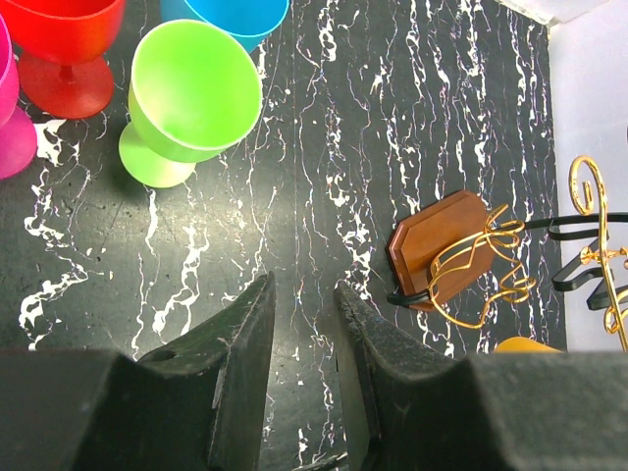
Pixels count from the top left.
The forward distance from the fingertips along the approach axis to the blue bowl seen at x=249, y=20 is 25.0 cm.
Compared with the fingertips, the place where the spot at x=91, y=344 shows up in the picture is lower.
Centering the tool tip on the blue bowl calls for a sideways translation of 4.6 cm to the left.
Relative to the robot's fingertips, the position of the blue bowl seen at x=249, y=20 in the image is higher.
